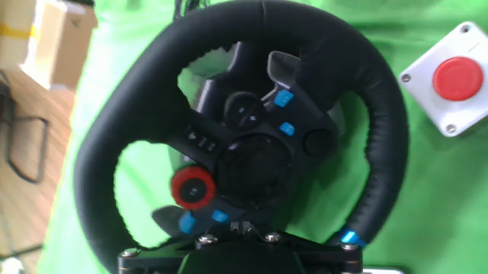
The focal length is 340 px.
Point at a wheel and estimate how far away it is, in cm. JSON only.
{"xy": [114, 114], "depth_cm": 22.9}
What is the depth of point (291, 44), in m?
0.25
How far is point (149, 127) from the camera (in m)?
0.25
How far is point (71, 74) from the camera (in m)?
1.59
